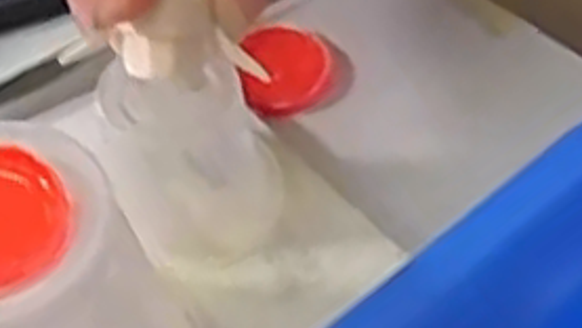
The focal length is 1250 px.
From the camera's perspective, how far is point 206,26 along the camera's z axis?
238 millimetres

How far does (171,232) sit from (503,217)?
7.1 cm

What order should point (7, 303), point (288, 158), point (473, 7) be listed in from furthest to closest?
point (473, 7)
point (288, 158)
point (7, 303)

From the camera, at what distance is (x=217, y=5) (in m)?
0.237

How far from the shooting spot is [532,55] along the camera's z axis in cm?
29.6

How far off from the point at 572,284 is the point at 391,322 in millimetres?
47

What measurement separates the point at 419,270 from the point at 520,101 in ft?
0.223

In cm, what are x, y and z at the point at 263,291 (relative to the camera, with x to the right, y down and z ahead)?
(-0.6, 2.6, 25.6)

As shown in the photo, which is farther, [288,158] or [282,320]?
[288,158]

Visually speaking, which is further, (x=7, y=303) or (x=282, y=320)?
(x=282, y=320)

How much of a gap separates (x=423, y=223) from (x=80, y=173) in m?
0.094

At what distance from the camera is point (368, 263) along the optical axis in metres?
0.257

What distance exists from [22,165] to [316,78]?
0.108 m

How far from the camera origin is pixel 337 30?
307 millimetres

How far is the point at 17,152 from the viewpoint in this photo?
205mm

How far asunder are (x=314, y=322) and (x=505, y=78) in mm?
82

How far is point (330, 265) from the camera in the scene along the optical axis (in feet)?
0.848

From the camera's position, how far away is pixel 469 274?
0.780 ft

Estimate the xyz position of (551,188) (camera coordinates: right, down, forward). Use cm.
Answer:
(5.2, 0.5, 24.8)

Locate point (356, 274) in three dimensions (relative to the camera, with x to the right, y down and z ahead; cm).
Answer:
(1.3, 2.3, 25.6)

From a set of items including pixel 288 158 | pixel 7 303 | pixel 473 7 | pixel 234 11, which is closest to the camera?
pixel 7 303

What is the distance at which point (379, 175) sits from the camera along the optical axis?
28.3cm

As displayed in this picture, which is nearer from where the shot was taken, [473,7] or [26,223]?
[26,223]
